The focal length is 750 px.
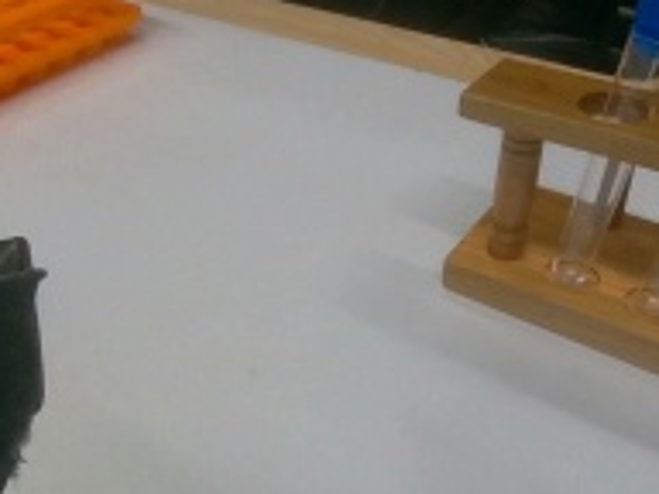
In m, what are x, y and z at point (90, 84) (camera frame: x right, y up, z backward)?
(-0.146, 0.100, -0.452)

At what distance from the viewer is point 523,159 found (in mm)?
256

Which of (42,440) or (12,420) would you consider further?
(42,440)

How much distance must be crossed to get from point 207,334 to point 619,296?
15.1 centimetres

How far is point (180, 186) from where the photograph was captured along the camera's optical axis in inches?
14.19

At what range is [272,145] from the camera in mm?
389

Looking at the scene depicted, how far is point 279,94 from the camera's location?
43.3 cm

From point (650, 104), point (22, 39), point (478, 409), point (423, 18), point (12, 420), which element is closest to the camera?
point (12, 420)

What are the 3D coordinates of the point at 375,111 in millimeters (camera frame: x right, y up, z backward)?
(26, 76, -415)

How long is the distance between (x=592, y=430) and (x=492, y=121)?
10.5cm

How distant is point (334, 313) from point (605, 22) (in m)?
1.608

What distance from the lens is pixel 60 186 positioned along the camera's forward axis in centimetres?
36.4

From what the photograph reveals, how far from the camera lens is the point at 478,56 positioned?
0.514 m

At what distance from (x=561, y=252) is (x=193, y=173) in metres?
0.183

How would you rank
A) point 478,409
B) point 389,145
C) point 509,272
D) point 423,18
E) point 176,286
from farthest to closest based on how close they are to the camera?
point 423,18 → point 389,145 → point 176,286 → point 509,272 → point 478,409

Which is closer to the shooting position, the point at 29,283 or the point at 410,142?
the point at 29,283

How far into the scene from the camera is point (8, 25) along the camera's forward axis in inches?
16.43

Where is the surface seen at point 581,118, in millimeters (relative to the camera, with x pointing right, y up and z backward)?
(77, 40, -228)

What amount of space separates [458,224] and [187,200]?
126mm

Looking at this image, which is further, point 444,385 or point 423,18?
point 423,18

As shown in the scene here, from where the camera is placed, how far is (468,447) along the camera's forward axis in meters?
0.237

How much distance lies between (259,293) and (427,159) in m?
0.125

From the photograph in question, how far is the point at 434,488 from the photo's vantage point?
0.226m
